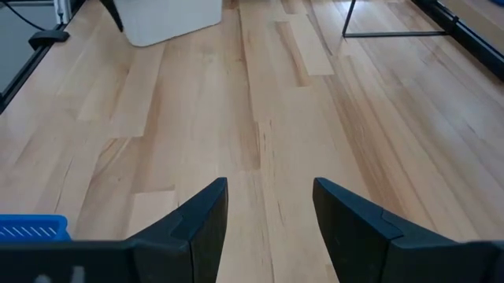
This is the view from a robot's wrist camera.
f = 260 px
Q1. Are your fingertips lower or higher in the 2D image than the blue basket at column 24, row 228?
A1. Higher

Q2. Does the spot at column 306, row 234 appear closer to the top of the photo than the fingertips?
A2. No

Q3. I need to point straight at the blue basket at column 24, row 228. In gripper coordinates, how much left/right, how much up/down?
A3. 18.4 cm to the left and 7.3 cm down

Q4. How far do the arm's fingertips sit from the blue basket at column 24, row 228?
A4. Approx. 20.8 cm

